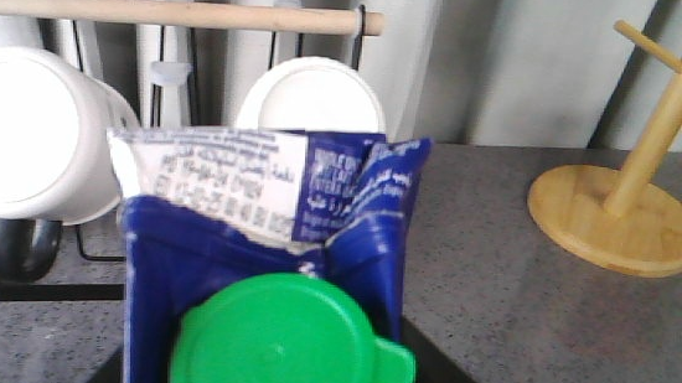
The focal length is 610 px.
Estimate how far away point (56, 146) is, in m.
0.295
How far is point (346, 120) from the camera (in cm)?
30.5
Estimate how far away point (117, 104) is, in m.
0.338
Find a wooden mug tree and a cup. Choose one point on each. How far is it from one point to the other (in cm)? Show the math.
Wooden mug tree: at (605, 215), depth ~ 49.1 cm
Cup: at (16, 122), depth ~ 29.7 cm
Gap across the image ~ 39.0 cm
Depth gap = 49.1 - 29.7 = 19.4 cm
Total distance = sqrt(gap across the image**2 + depth gap**2) = sqrt(39.0**2 + 19.4**2) = 43.6 cm
